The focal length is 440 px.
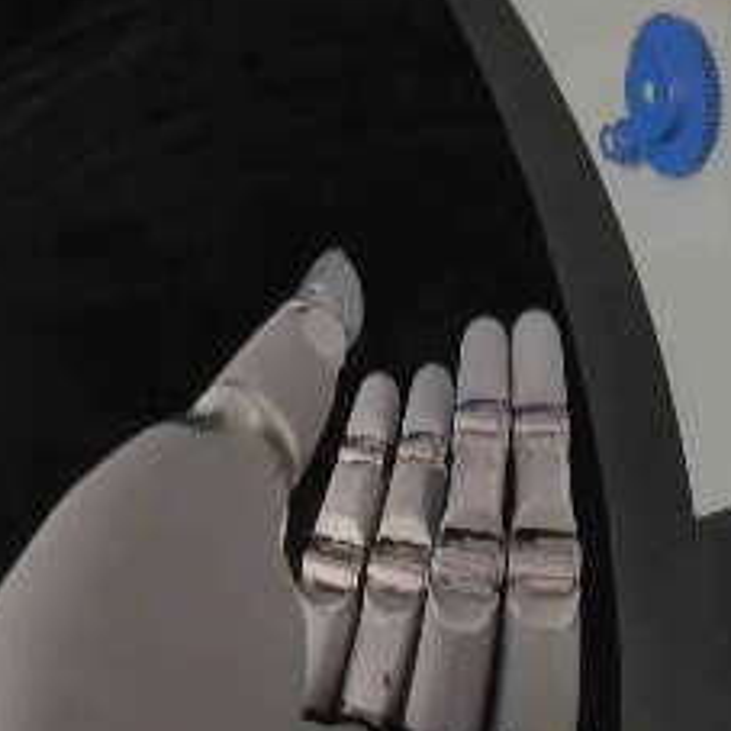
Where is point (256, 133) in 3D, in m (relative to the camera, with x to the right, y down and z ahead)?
(-0.206, -0.389, 0.857)

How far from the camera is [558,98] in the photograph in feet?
1.040

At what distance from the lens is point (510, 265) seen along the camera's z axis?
0.758 m

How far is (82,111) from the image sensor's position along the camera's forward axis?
916 mm

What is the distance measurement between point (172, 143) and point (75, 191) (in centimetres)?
25.0

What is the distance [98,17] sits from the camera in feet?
3.327

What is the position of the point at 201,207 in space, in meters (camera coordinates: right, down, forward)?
(-0.310, -0.259, 0.814)

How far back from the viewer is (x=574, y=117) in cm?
30.1

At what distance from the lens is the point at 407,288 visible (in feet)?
2.489

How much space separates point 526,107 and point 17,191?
1.133m

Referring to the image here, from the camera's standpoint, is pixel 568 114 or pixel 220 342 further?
pixel 220 342

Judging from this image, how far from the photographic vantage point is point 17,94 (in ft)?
3.175

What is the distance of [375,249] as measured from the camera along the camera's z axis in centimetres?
77.9

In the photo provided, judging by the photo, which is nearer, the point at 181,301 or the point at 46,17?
the point at 181,301

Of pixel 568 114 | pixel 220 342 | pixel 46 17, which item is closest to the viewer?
pixel 568 114

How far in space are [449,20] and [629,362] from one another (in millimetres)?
875

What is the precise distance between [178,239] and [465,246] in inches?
20.92

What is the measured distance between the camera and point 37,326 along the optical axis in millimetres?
759

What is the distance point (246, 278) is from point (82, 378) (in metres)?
0.357

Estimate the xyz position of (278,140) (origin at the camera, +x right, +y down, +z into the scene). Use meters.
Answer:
(-0.159, -0.369, 0.851)

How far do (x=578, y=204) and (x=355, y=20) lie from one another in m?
0.828

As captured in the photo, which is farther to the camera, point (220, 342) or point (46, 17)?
point (46, 17)

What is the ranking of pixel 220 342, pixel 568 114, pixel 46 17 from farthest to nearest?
pixel 46 17, pixel 220 342, pixel 568 114
